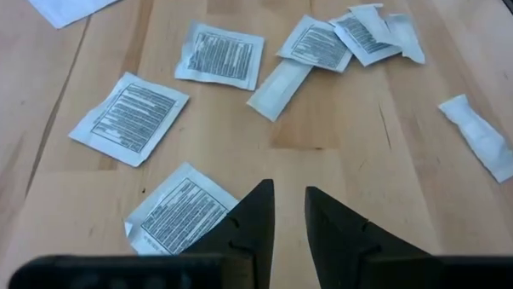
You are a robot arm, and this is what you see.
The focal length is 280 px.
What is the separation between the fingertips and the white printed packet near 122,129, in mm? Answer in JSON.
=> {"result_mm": 115}
